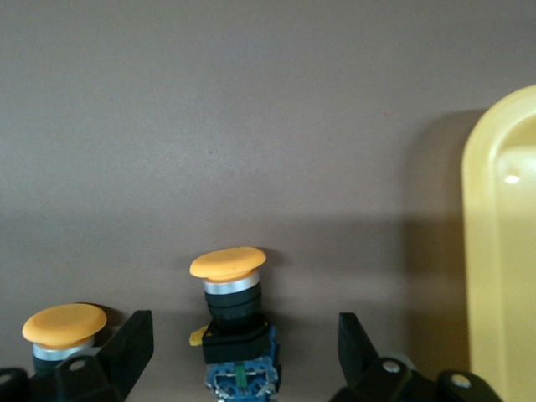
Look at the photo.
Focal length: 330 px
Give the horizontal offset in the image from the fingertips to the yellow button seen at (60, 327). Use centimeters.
10.1 centimeters to the left

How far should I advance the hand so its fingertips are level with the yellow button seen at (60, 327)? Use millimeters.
8 millimeters

